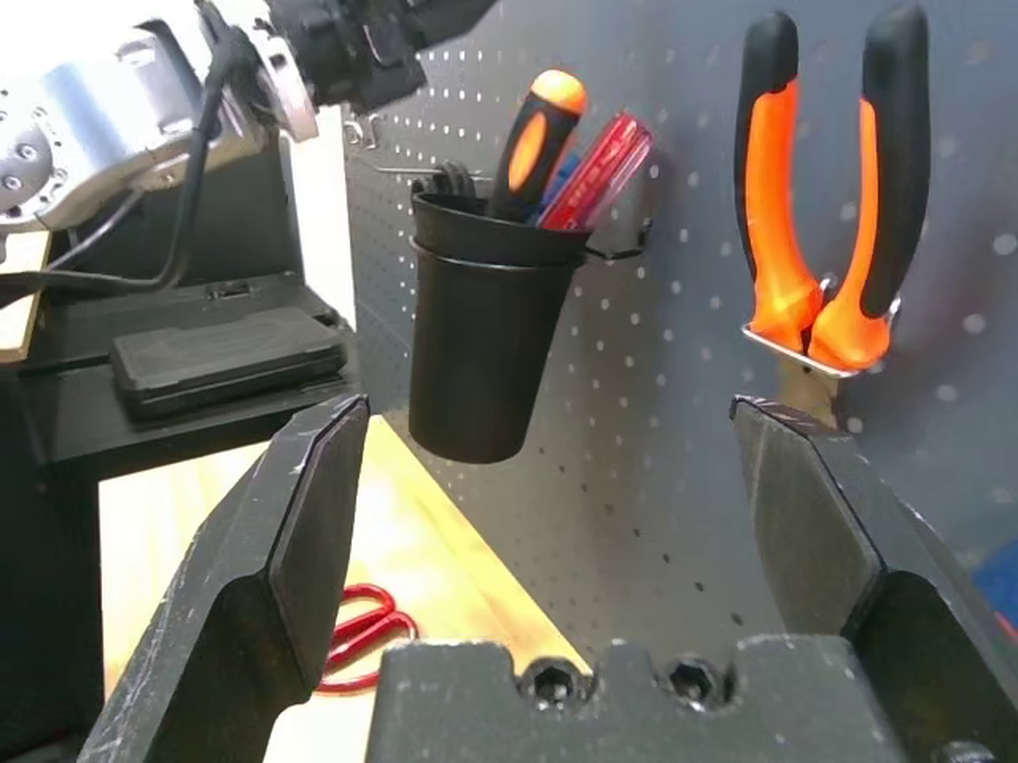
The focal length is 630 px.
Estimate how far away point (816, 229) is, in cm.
23.2
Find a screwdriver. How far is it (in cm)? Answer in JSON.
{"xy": [549, 115], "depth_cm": 24.7}
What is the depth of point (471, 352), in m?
0.285
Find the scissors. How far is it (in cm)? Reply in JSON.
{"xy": [358, 635], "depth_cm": 45.9}
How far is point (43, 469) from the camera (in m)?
0.665
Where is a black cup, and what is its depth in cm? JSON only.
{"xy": [485, 313], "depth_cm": 27.6}
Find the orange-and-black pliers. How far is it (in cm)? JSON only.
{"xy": [843, 333], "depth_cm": 19.6}
